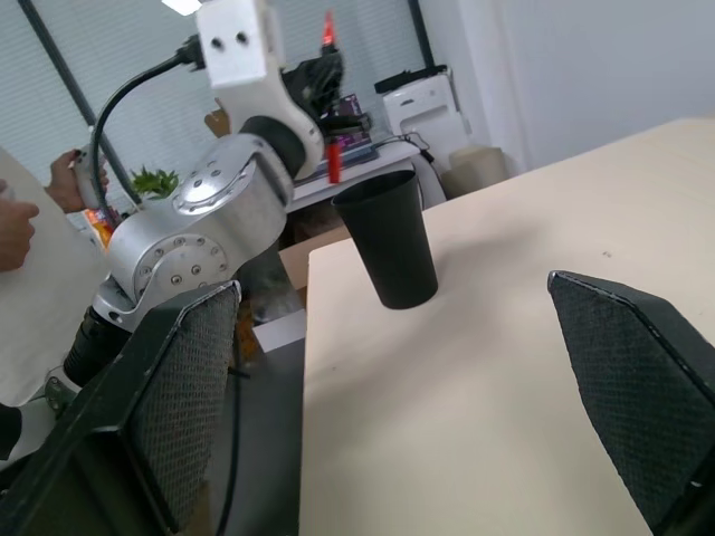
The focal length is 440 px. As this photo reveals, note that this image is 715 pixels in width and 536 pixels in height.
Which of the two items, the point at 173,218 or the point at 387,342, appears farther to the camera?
the point at 387,342

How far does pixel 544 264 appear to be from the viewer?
399 mm

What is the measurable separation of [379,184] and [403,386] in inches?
7.90

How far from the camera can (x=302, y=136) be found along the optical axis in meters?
0.294

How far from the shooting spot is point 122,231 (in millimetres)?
242

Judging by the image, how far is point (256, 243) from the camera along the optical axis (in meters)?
0.261

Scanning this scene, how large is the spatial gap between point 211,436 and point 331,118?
302 mm

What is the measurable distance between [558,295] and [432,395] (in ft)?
0.711

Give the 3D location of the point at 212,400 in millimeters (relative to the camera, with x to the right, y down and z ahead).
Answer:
(-26, 25, 83)

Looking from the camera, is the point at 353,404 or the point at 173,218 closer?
the point at 173,218

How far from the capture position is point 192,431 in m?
0.073

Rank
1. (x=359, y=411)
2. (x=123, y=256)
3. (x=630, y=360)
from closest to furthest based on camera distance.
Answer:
(x=630, y=360) < (x=123, y=256) < (x=359, y=411)

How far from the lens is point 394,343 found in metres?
0.372

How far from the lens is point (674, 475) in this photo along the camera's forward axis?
0.064 meters

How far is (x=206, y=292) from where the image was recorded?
0.276 ft

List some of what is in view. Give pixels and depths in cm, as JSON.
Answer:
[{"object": "cup", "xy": [390, 239], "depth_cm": 38.3}]

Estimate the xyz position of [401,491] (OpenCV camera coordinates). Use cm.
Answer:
(2.7, 12.3, 24.2)
